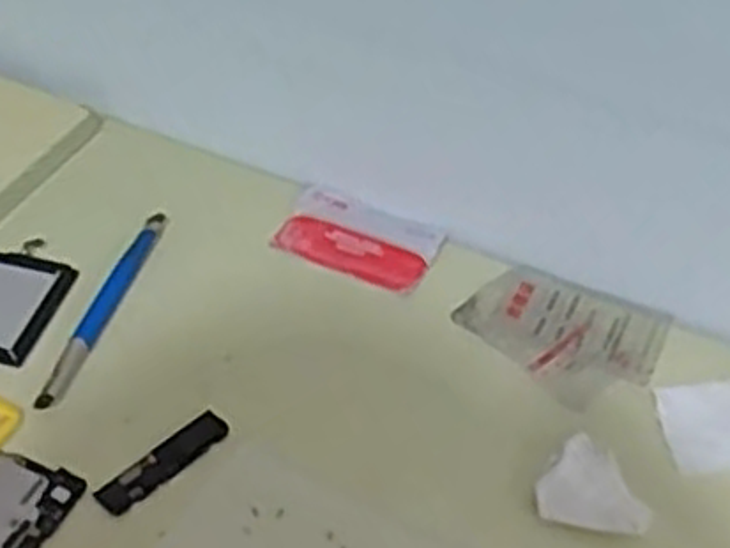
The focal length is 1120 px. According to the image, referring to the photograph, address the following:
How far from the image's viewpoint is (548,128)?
0.903 meters

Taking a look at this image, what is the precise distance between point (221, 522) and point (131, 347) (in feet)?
0.372

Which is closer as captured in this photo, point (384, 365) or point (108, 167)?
point (384, 365)

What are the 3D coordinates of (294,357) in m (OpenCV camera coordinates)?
(-0.035, 0.042, 0.559)

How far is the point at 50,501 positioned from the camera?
0.493 metres

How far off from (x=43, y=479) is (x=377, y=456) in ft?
0.492

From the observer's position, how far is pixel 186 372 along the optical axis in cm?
54.3

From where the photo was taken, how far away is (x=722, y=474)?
51.5 centimetres

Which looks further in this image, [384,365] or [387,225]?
[387,225]

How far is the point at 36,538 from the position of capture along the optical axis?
0.482m

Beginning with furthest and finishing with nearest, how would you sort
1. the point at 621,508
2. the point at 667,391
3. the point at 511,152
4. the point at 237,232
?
the point at 511,152 > the point at 237,232 > the point at 667,391 > the point at 621,508

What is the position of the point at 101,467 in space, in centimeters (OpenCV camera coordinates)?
(-11.8, 8.7, 50.3)

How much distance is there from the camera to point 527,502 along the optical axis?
1.630ft

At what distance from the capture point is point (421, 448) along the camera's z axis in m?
0.518

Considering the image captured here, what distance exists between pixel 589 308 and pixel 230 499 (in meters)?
0.210

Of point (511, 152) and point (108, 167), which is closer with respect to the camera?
point (108, 167)

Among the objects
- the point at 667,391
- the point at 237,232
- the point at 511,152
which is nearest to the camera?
the point at 667,391

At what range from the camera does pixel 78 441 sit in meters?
0.513

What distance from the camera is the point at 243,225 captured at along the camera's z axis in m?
0.619

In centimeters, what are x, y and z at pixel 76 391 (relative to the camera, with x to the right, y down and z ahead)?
(-13.8, 5.6, 53.4)

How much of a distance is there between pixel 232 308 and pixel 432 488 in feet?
0.486

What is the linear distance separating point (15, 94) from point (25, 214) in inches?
6.96

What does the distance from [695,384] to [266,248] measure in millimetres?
233
